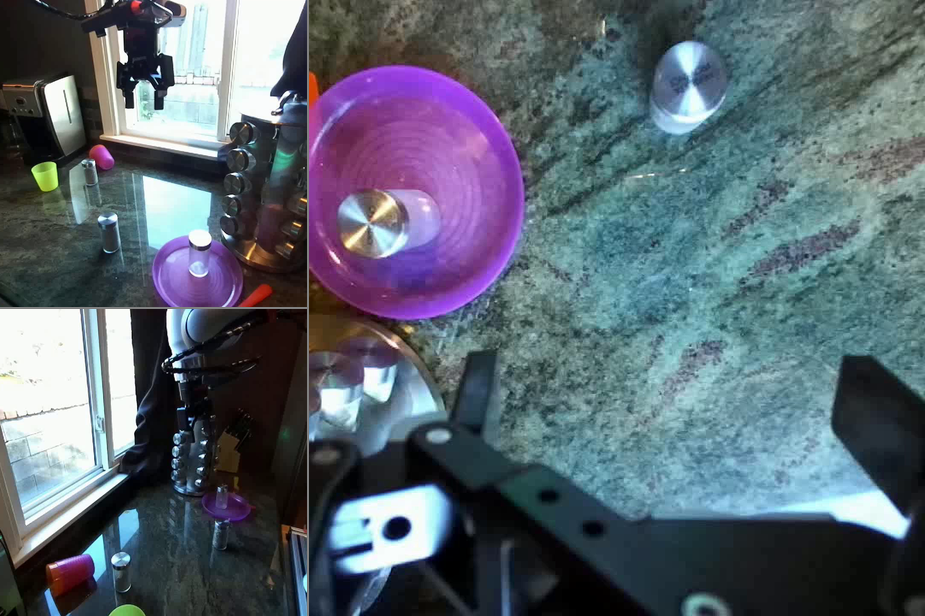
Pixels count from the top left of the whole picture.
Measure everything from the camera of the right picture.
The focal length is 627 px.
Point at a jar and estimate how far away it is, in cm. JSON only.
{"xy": [375, 223], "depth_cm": 40.1}
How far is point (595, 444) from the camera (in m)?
0.509
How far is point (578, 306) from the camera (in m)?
0.491
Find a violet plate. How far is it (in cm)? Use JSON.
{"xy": [473, 258], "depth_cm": 48.6}
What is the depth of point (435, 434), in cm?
11.5
